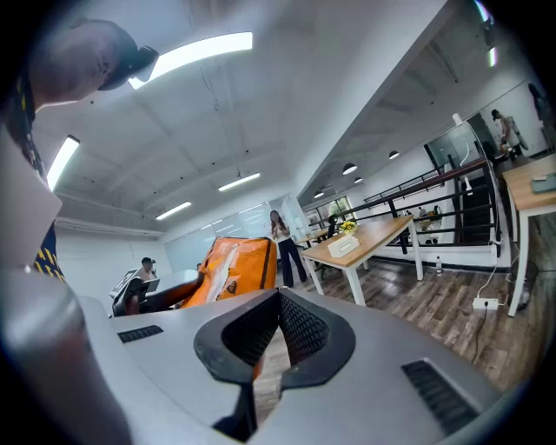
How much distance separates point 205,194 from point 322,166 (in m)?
3.759

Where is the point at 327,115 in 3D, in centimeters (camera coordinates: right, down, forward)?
(80.1, -178.1, 171.5)

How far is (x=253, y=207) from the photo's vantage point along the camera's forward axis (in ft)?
14.231

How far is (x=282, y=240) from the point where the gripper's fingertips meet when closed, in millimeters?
2438

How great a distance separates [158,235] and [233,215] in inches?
111.09

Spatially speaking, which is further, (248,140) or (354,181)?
(354,181)

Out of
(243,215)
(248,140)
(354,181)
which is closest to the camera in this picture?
(248,140)

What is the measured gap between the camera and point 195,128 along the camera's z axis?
2.048 metres

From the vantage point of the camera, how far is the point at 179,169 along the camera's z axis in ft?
9.295

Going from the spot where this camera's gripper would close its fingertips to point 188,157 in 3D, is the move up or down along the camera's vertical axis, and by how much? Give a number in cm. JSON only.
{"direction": "up", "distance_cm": 169.4}

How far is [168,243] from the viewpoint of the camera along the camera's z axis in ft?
12.502

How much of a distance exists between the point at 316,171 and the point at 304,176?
0.640 metres

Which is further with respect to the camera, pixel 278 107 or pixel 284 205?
pixel 284 205

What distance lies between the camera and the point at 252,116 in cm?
235.1

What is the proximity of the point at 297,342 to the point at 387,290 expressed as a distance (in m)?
1.753

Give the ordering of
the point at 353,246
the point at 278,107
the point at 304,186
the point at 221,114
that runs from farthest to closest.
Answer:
the point at 304,186 → the point at 278,107 → the point at 221,114 → the point at 353,246

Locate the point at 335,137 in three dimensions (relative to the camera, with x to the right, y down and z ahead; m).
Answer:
(0.921, -1.398, 1.812)

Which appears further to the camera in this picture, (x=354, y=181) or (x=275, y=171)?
(x=354, y=181)

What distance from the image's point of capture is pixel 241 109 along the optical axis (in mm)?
2091

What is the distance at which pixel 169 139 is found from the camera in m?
1.952

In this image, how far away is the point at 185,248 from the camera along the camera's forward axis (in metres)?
3.890

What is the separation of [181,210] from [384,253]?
18.583ft

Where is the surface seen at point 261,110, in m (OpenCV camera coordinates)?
(-0.364, -2.404, 2.273)

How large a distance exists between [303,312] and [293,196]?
4542 millimetres

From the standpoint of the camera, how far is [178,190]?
3299 millimetres

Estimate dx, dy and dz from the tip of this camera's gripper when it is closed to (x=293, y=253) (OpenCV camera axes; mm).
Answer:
(290, 542, 2473)

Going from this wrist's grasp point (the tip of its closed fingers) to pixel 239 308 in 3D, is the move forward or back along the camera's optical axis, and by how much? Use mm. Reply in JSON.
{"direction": "back", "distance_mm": 35}
